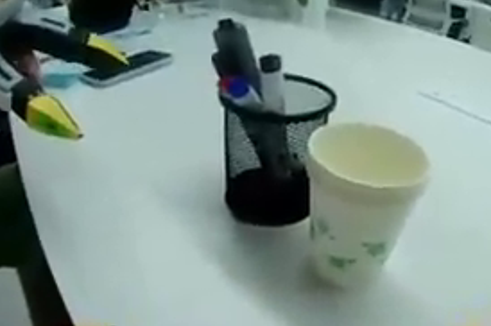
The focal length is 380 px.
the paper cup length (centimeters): 10.2
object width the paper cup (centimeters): 5.9
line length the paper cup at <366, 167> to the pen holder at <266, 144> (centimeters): 7.1
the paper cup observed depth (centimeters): 24.3
